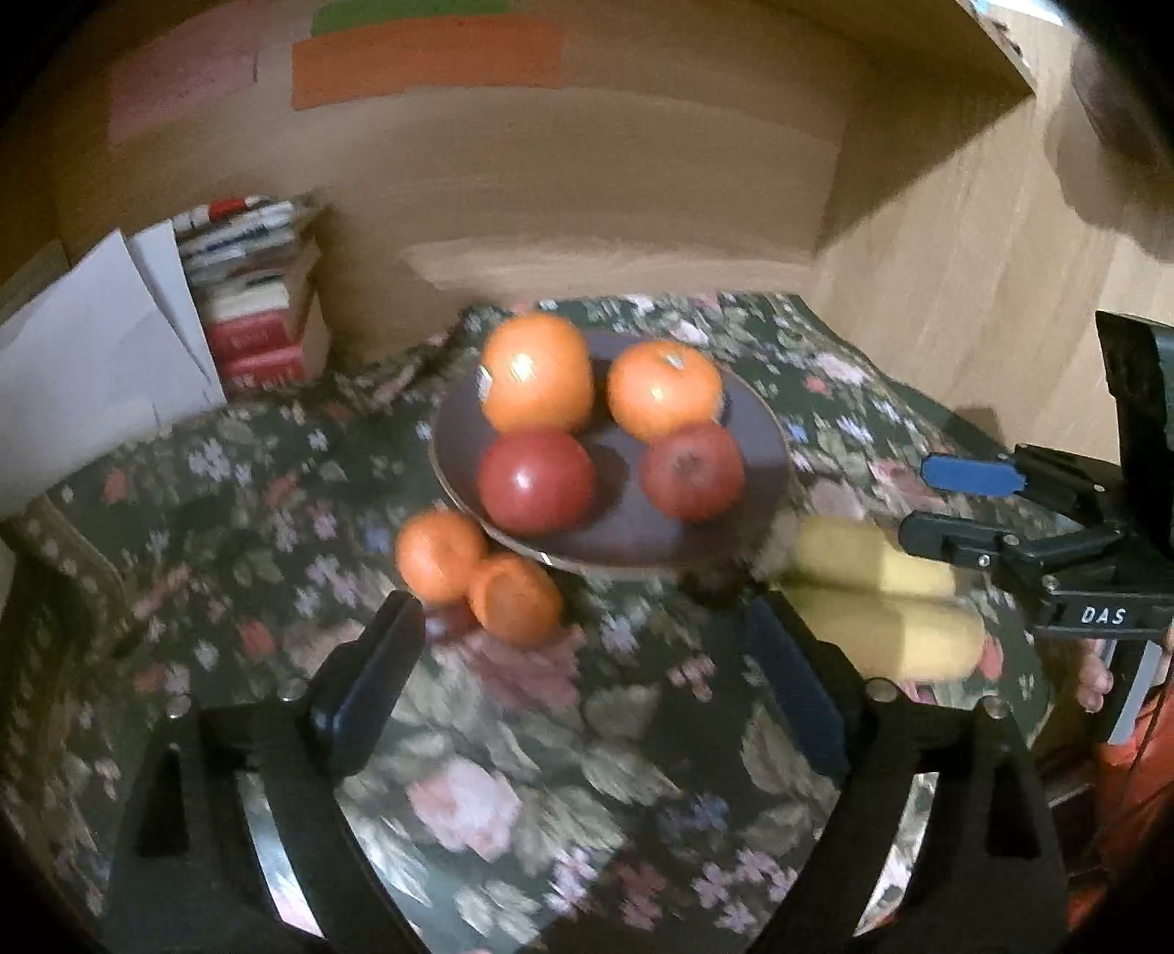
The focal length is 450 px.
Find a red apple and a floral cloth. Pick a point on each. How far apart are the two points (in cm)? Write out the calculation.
Red apple: at (690, 472), depth ≈ 18.7 cm
Floral cloth: at (601, 783), depth ≈ 12.7 cm
Gap across the image ≈ 11.2 cm
Depth gap = 18.7 - 12.7 = 6.0 cm
Straight-line distance = √(gap across the image² + depth gap²) = √(11.2² + 6.0²) = 12.7 cm
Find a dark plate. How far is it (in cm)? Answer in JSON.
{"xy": [625, 538], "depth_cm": 20.0}
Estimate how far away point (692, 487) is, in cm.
18.7
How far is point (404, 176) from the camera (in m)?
0.271
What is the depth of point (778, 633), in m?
0.091
